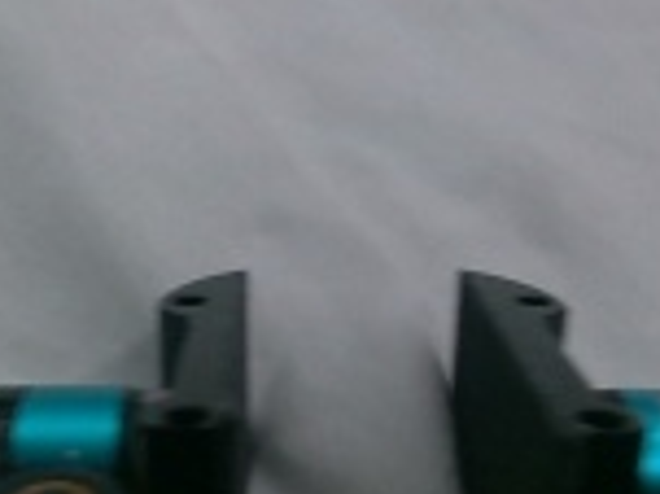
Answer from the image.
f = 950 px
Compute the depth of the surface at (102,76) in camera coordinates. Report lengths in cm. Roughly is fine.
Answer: ~14 centimetres.
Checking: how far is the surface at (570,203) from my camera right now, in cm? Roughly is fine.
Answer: ~13 centimetres.
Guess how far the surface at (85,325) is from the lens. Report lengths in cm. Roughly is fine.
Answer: ~12 centimetres.
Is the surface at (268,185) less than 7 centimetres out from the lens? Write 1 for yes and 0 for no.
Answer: 0
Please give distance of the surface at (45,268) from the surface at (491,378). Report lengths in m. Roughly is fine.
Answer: ~0.06 metres.
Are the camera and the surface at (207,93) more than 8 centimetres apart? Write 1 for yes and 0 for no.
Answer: 1
